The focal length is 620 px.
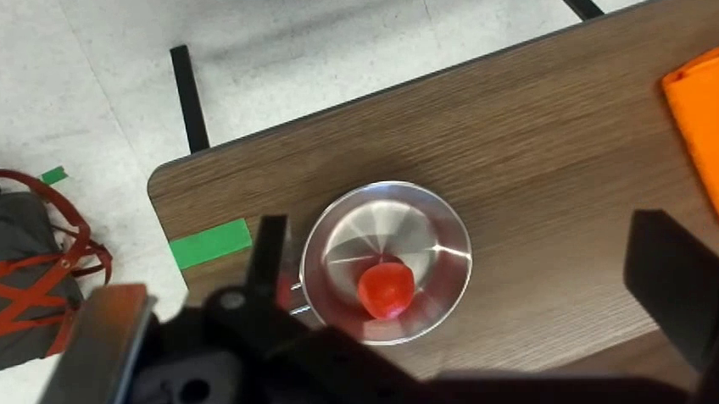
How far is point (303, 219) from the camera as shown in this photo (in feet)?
1.65

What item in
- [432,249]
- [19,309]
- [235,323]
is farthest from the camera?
[19,309]

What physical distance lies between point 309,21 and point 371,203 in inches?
28.20

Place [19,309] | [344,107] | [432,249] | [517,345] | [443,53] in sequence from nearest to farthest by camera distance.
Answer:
[344,107] → [432,249] → [517,345] → [19,309] → [443,53]

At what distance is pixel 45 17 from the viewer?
105.1 centimetres

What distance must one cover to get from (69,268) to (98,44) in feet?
1.28

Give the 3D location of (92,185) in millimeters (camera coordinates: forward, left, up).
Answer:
(1149, 495, 32)

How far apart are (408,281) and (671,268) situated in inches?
14.98

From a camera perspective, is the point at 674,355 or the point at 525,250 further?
the point at 674,355

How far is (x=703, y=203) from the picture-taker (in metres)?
0.56

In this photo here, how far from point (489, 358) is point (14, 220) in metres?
0.82

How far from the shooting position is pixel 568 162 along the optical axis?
52.7 centimetres

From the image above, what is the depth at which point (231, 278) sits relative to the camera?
0.51 metres

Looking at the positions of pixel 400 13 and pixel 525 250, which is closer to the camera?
pixel 525 250

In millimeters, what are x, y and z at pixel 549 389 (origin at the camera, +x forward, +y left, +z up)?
(97, -29, -29)

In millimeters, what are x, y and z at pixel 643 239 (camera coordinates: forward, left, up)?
(157, -71, -9)

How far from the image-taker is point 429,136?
19.64 inches

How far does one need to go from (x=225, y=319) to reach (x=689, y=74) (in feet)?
1.67

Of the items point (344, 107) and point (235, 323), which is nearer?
point (235, 323)

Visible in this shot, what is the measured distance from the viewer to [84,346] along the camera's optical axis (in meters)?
0.10

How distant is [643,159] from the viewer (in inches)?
21.17

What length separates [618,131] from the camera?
52.6cm

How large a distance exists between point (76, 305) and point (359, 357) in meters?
1.14
